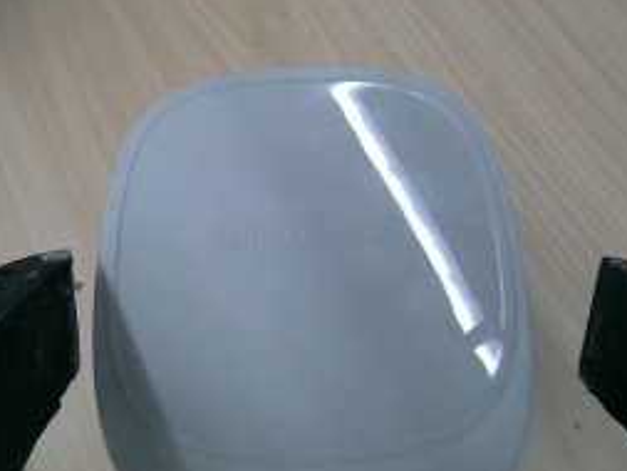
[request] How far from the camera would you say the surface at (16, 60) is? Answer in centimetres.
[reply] Depth: 25.2 centimetres.
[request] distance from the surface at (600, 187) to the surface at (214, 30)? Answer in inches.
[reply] Somewhere around 7.4 inches.
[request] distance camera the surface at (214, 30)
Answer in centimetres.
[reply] Close to 26.0 centimetres.
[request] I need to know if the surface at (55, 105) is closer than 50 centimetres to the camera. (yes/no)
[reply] Yes
